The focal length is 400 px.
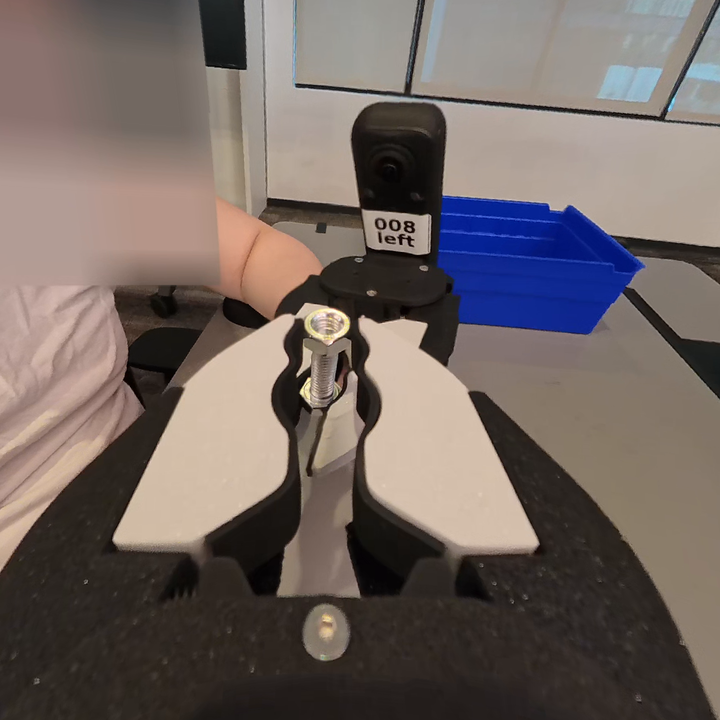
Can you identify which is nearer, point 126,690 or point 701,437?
point 126,690

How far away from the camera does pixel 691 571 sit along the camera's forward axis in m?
0.308

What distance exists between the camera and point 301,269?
17.10 inches

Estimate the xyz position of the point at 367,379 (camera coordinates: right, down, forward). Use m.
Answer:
(0.001, 0.005, 0.098)

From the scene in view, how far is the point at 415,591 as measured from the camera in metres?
0.057

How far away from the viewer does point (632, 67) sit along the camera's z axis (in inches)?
95.76

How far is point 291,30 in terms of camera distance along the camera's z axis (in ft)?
7.419

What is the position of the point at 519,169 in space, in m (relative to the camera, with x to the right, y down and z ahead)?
(1.022, -1.249, 2.709)

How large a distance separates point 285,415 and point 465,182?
3.005m

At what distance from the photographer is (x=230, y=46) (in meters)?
1.297

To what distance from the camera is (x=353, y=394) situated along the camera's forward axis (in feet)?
0.531

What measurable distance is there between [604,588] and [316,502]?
0.889 feet

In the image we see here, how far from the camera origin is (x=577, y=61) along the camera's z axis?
2.412 meters

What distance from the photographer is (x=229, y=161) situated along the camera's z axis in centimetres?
249.0

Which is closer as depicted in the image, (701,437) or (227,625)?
(227,625)

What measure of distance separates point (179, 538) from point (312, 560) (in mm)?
242

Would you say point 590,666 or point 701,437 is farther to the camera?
point 701,437

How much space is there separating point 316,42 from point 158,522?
2.983 meters

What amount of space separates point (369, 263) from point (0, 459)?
28.8 cm

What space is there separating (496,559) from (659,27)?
3.333m

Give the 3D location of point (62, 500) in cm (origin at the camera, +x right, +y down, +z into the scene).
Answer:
(-5.1, 2.4, 6.4)
